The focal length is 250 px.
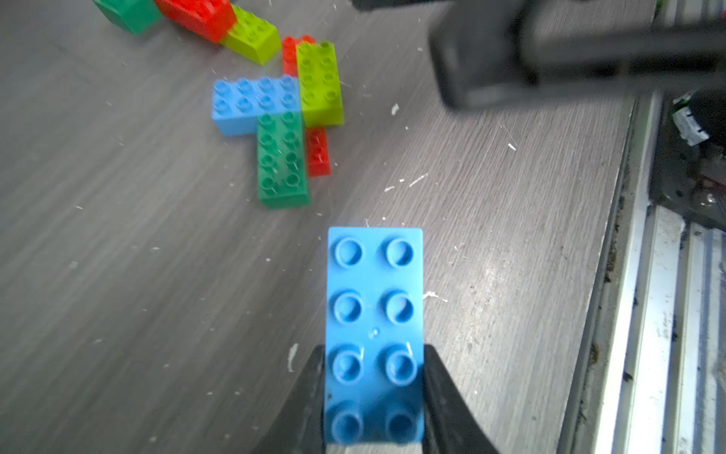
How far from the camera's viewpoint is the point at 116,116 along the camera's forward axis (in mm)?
225

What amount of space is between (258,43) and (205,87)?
64mm

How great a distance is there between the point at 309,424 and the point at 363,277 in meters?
0.039

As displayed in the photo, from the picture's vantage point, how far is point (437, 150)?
235 millimetres

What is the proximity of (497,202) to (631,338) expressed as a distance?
0.134 meters

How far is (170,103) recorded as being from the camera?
23.3 cm

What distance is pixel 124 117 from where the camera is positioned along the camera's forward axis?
225 mm

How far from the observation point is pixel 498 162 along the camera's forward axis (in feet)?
0.769

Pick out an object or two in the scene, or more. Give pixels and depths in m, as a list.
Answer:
- part-built multicolour brick cross (281, 157): 0.182 m
- blue oblong studded plastic brick (375, 298): 0.082 m

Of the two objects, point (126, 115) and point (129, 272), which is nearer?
point (129, 272)

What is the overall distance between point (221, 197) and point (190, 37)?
0.602 feet

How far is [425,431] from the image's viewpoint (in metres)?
0.080

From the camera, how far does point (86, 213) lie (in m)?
0.194

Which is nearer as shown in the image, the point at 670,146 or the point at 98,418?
the point at 98,418

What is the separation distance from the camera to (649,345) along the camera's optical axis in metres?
0.187

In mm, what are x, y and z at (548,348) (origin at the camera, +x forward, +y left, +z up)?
(183, -130, -88)

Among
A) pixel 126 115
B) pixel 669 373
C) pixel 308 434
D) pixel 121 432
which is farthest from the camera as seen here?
pixel 126 115

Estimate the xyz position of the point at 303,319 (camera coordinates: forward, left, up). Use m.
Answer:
(0.178, 0.047, -0.066)
